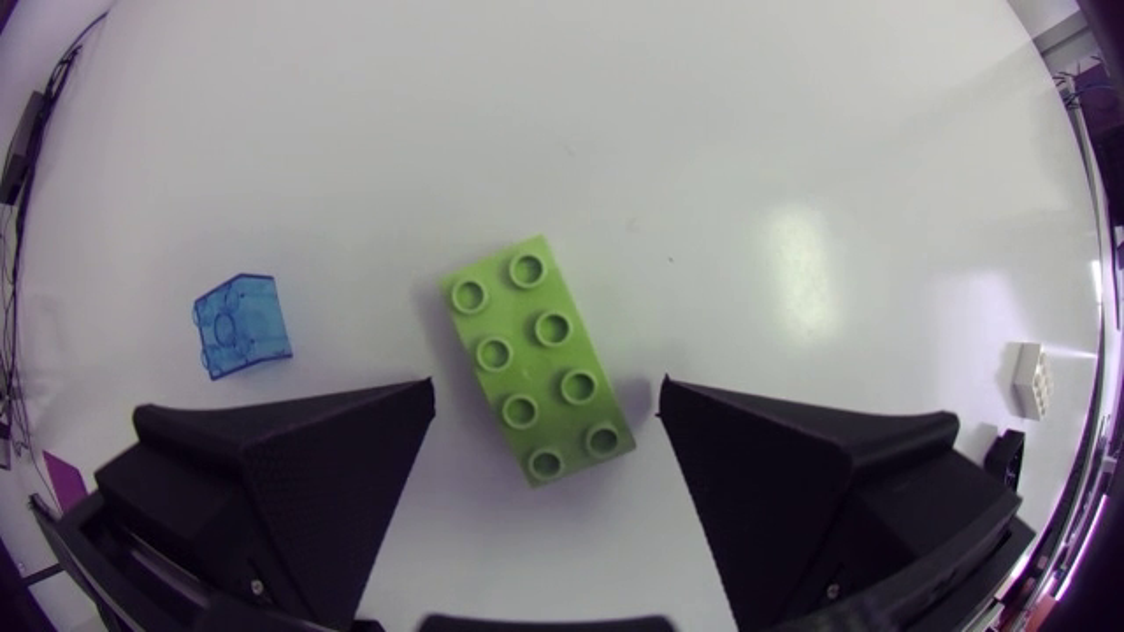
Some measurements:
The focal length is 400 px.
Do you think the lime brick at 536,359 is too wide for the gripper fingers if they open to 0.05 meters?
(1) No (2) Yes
1
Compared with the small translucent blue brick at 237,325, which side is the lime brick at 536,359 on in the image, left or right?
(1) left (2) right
2
